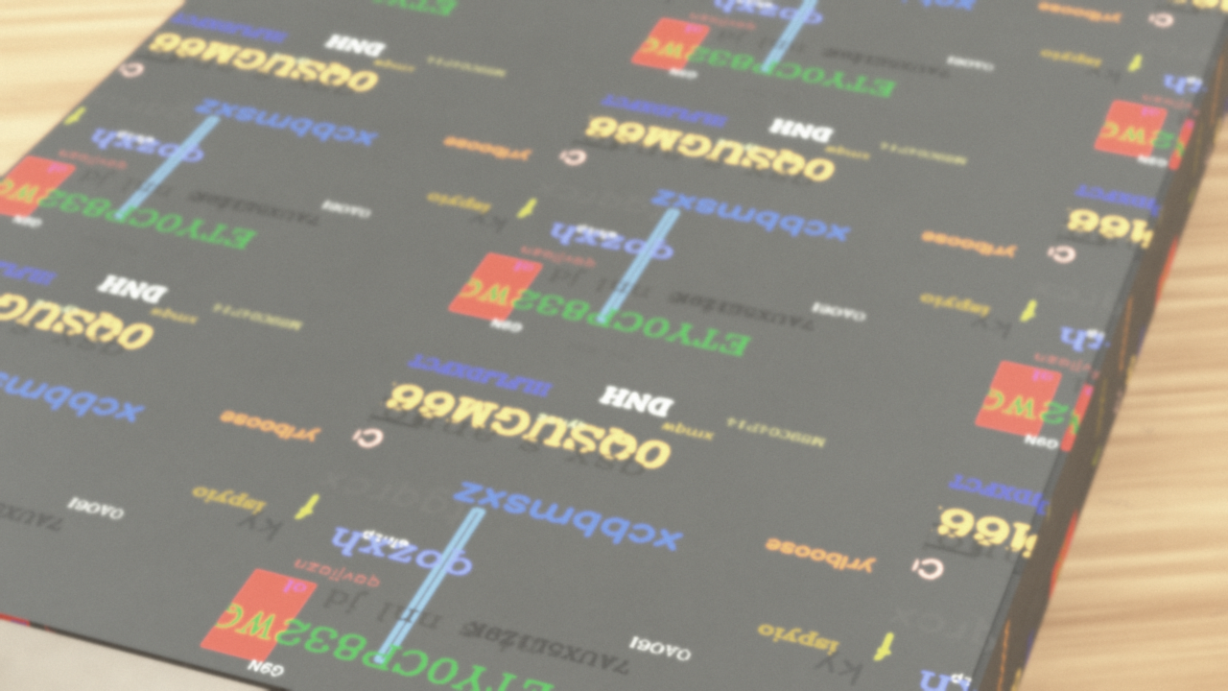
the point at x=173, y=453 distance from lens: 34 centimeters.
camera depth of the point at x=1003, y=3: 44 centimeters.
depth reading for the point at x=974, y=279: 37 centimeters.
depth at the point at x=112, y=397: 35 centimeters.
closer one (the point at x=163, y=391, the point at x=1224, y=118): The point at x=163, y=391.
